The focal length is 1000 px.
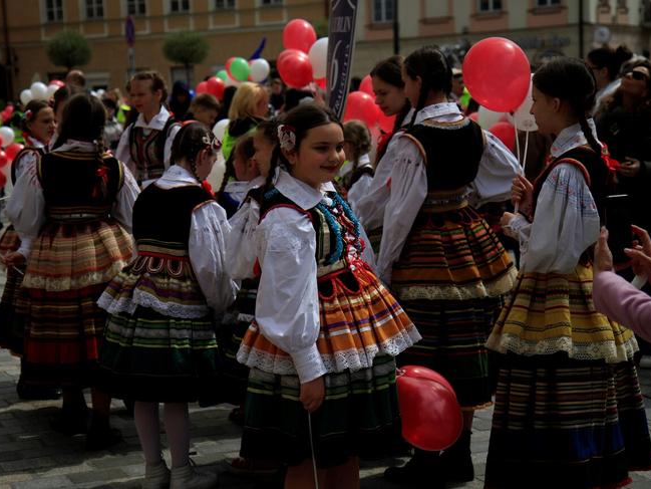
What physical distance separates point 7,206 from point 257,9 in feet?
141

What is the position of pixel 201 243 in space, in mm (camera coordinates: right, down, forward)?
(-537, -4, 4339)

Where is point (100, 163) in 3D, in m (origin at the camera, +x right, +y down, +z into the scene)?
(-1.18, -0.43, 5.28)

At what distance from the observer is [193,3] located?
158ft

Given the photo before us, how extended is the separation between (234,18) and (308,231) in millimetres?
45461

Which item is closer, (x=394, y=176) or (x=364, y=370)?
(x=364, y=370)

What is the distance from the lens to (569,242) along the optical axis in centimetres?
367

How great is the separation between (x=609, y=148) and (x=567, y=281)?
2.61 meters

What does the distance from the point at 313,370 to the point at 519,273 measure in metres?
1.04

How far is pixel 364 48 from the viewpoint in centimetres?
4328

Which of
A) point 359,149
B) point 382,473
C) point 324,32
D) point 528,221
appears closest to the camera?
point 528,221

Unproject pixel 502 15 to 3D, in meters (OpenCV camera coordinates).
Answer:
(7.23, -9.37, 41.17)

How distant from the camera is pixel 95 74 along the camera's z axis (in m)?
50.0

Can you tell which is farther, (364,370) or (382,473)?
(382,473)

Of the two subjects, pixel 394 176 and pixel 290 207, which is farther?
pixel 394 176

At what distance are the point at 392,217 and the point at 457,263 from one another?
36 cm

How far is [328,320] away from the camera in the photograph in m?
3.41

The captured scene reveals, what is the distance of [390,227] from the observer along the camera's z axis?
175 inches

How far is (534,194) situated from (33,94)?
11540mm

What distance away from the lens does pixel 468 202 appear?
16.0 feet

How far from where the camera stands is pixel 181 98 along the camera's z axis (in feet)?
35.7

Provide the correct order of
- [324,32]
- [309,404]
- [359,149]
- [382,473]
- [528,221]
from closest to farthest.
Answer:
[309,404] → [528,221] → [382,473] → [359,149] → [324,32]

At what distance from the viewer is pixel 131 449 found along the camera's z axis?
5.12 metres
